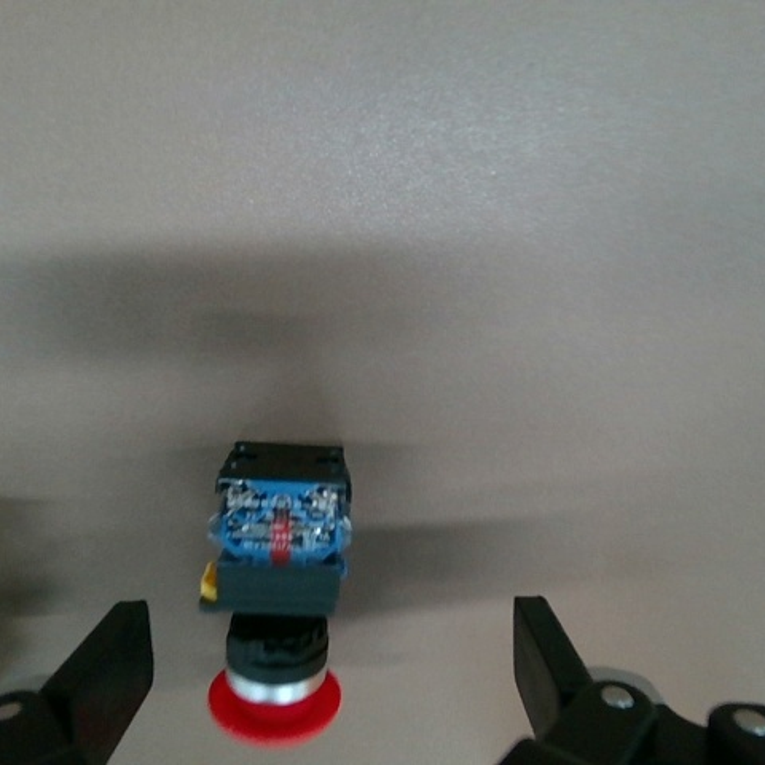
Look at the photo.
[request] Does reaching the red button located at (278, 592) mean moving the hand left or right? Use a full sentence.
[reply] To reach the red button located at (278, 592), the hand has to go left.
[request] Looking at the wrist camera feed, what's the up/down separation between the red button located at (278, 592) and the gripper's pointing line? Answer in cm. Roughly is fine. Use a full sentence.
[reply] In the wrist view, the vertical jog that puts the tool tip in line with the red button located at (278, 592) is 1 centimetre up.
